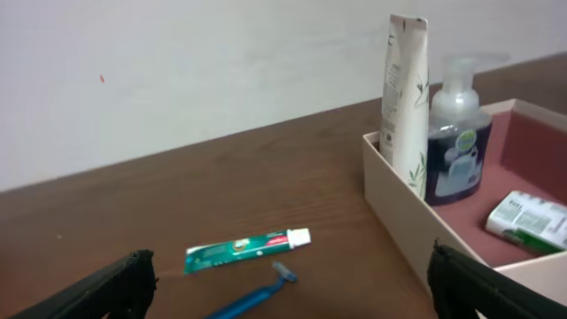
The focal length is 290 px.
With 4 in more along my pointing direction, would I still be short of the white tube @ column 406, row 76?
yes
Would the gripper have to move left or right to meet the white tube @ column 406, row 76?
right
Robot, how far are your fingertips from the green toothpaste tube @ column 213, row 255?
9.8 in
